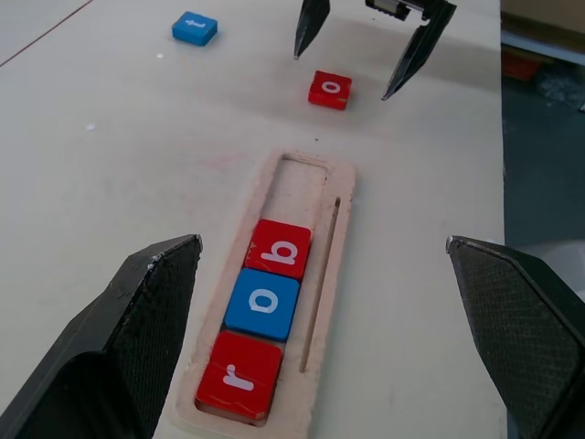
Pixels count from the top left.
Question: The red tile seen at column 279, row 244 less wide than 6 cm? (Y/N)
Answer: Y

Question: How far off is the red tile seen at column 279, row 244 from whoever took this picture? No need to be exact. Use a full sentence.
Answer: The z-distance from the camera to the red tile seen at column 279, row 244 is 19 cm.

